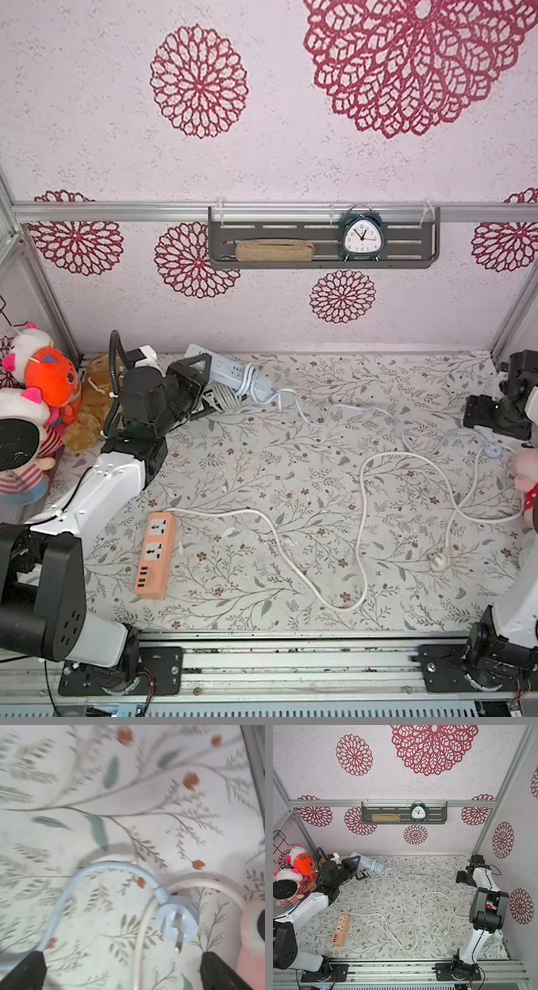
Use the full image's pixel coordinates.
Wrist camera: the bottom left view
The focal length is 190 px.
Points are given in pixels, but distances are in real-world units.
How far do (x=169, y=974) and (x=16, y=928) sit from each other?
16.0cm

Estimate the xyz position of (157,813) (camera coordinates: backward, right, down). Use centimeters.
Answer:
(-18.4, 2.3, -4.0)

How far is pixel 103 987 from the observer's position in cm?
18.8

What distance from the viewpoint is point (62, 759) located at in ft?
0.593

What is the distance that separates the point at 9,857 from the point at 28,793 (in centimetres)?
6.3

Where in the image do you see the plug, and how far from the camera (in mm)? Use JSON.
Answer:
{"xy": [176, 925], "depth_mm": 165}

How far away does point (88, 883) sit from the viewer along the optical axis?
0.606ft

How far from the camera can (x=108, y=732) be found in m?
0.181

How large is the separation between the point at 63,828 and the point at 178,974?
17.6 cm

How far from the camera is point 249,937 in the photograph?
0.469ft

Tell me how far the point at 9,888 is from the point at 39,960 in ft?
0.403

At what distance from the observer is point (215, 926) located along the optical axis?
18.7cm

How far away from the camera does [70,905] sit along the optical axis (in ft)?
0.606

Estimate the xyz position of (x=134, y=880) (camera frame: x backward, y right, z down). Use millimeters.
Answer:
(-185, 1, 21)

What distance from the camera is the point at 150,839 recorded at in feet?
0.604
